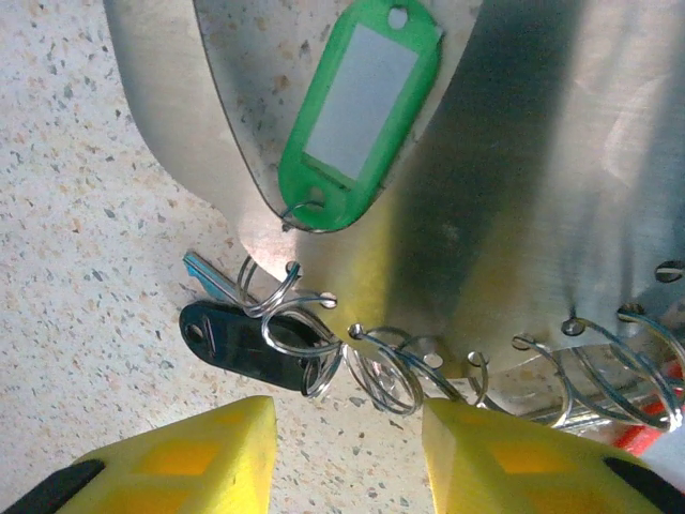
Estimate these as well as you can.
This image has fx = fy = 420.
the shiny metal plate at (514, 214) L/R of the fingertips: Right.
end effector line-up move for the green tag at (359, 112): 2 mm right, 62 mm up.
in-plane offset from the tool axis to the key at (209, 276): 40 mm left, 16 mm up.
Up/down (gripper camera) from the gripper's centerline to the shiny metal plate at (514, 214): Up.
the black tag at (246, 343) left or right of hand: Left.
